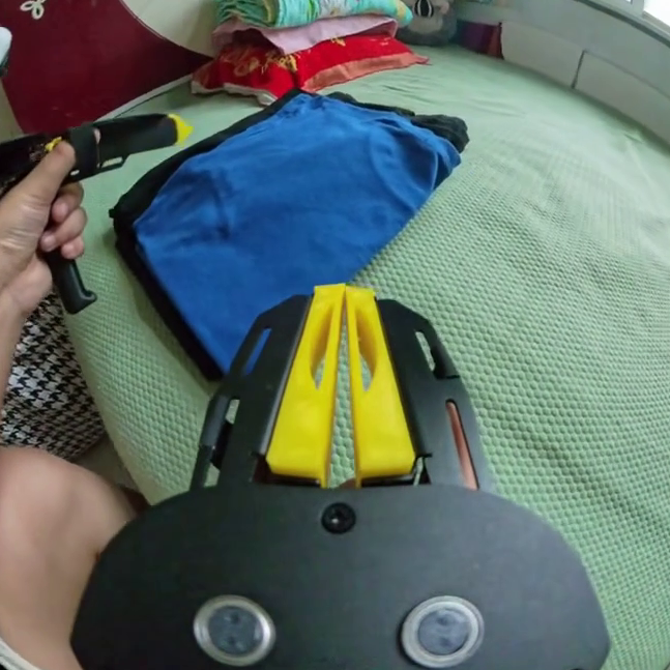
Input: Give the depth of the point at (607, 209) relative to the camera. A rough figure will do.
Output: approx. 0.30 meters
Input: Tell me the distance from the viewpoint to the point at (236, 148). A rough figure will do.
Output: approx. 0.27 meters
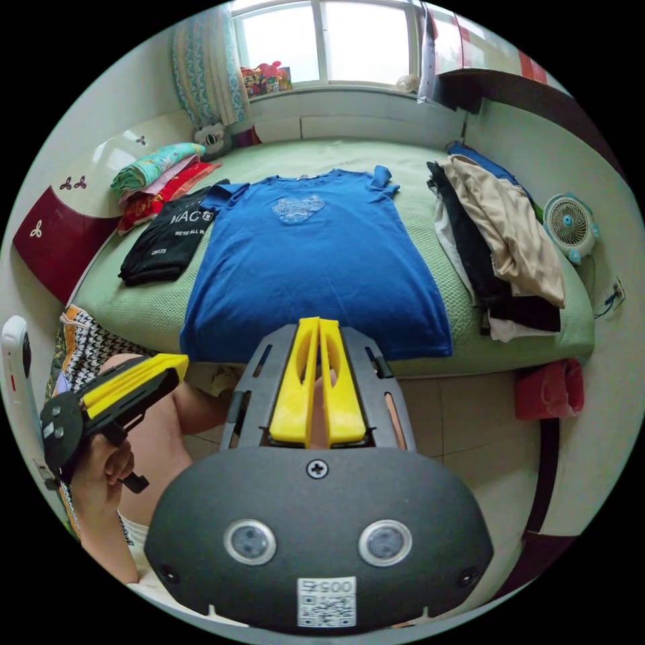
Input: Give the depth of the point at (308, 476) relative to the camera. A rough figure will do.
Output: approx. 0.04 meters
Input: Tell me the distance from the viewpoint to the point at (379, 283). A rough figure will do.
Output: approx. 0.30 meters
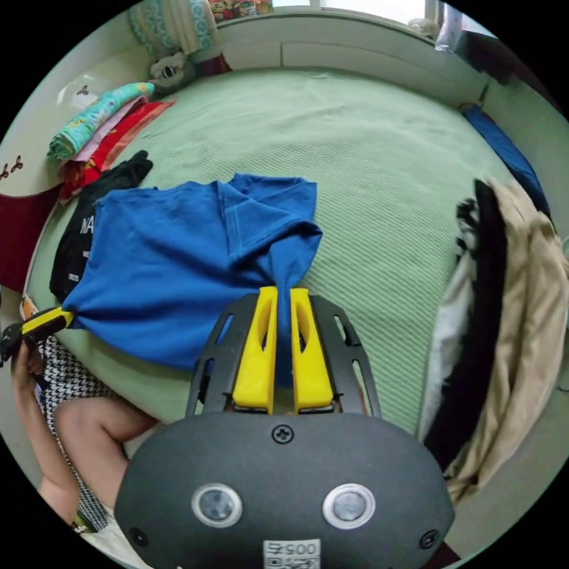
Input: Give the depth of the point at (369, 441) relative to the camera. A rough figure will do.
Output: approx. 0.04 meters
Input: Tell me the distance from the viewpoint to the point at (269, 419). A rough figure will do.
Output: approx. 0.05 meters
